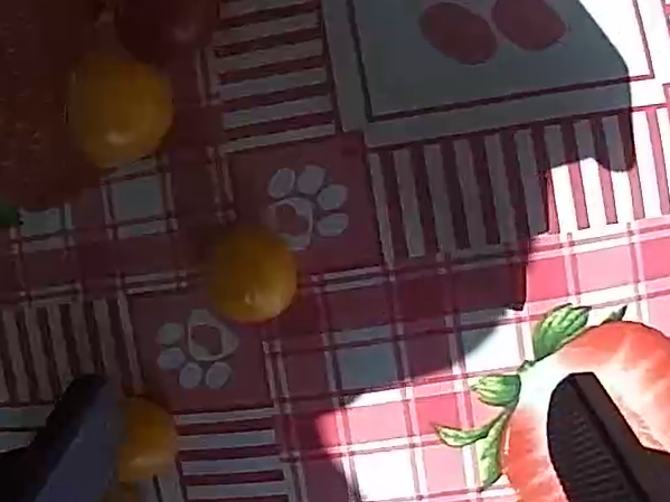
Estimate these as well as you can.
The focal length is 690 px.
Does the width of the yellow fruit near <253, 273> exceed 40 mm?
No.
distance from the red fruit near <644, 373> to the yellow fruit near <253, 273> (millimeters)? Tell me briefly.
Looks like 88 mm.
